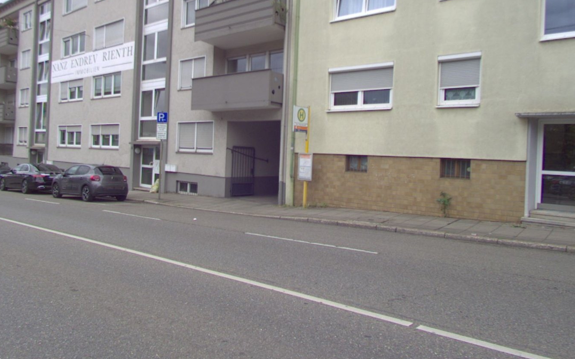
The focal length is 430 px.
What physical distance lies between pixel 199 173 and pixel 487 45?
37.9ft

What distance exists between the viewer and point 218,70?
17683 mm

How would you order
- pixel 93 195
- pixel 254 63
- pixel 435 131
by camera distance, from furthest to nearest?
pixel 254 63 > pixel 93 195 > pixel 435 131

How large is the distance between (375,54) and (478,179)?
460cm

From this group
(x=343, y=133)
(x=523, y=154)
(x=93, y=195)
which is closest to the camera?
(x=523, y=154)

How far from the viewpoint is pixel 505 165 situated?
37.0 feet

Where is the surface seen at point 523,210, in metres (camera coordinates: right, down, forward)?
(5.68, 0.71, 11.07)

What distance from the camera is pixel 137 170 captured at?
2104 centimetres

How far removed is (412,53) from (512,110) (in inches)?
120

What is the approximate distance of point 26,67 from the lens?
29.2 m

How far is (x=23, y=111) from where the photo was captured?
29.2 meters

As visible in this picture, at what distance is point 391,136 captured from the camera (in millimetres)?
12905

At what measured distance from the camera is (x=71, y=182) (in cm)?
1635

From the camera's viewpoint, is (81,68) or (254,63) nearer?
(254,63)

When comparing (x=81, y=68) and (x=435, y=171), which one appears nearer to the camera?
(x=435, y=171)

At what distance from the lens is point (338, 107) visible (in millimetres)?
14072

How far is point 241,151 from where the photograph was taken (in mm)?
17707

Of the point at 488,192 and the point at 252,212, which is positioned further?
the point at 252,212

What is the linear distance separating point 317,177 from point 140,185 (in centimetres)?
1078

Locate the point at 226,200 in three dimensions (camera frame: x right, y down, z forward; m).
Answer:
(-2.39, 0.82, 16.81)

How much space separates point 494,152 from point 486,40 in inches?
110

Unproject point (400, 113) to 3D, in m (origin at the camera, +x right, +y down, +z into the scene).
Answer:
(3.25, -1.88, 12.75)

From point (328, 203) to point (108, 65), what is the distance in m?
15.4
